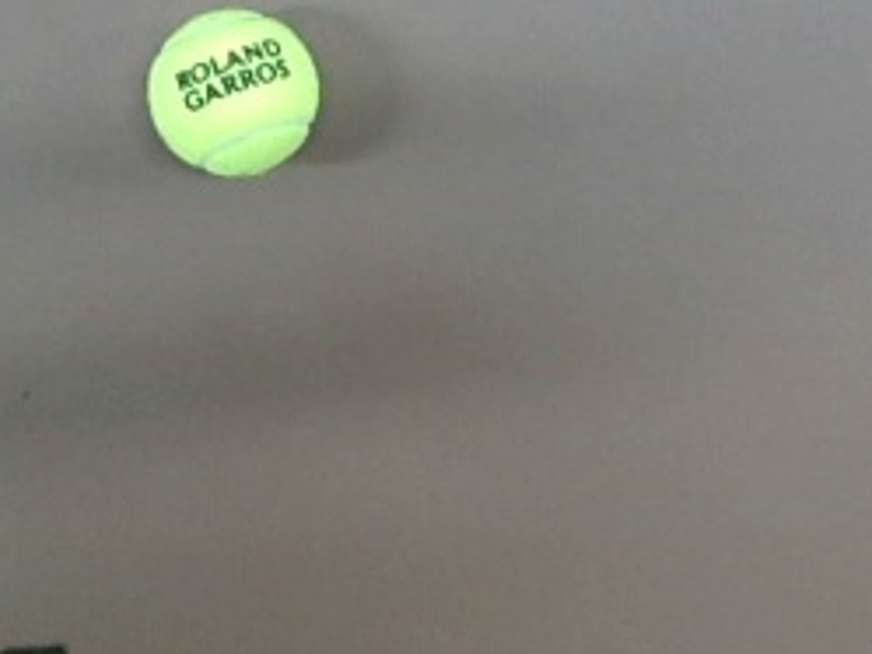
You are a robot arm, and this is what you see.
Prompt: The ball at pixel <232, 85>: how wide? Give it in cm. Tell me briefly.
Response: Close to 6.5 cm.

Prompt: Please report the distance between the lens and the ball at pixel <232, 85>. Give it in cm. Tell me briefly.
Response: It's roughly 52.7 cm from the lens.

